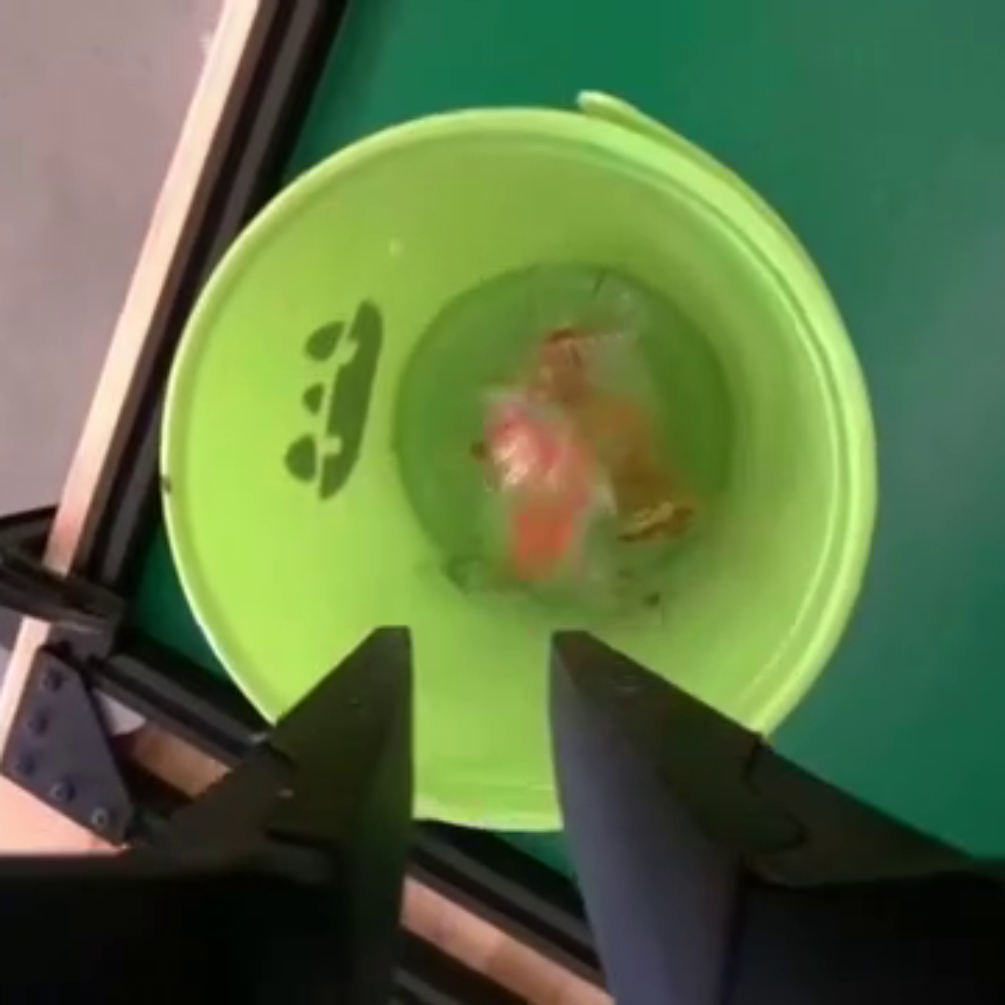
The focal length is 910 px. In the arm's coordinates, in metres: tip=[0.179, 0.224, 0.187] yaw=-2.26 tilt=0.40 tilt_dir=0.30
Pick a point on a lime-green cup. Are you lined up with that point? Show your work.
Lime-green cup: pixel (470, 196)
Where the gripper would land: (630, 499)
Gap right in the picture: about -0.033 m
Gap up in the picture: about 0.079 m
Picture right, in the arm's axes = (cos(yaw), sin(yaw)) = (cos(-2.26), sin(-2.26)) = (-0.636, -0.772)
Picture up, in the arm's axes = (-sin(yaw), cos(yaw)) = (0.772, -0.636)
Move = gap right * picture right + gap up * picture up = -0.033 * (-0.636, -0.772) + 0.079 * (0.772, -0.636) = (0.082, -0.025) m
New position = tip + move = (0.179, 0.224) + (0.082, -0.025) = (0.261, 0.199) m
Distance to move = sqrt(0.082^2 + (-0.025)^2) = 0.086 m
Lined up (within 0.02 m)? 0.086 >= 0.02, so no
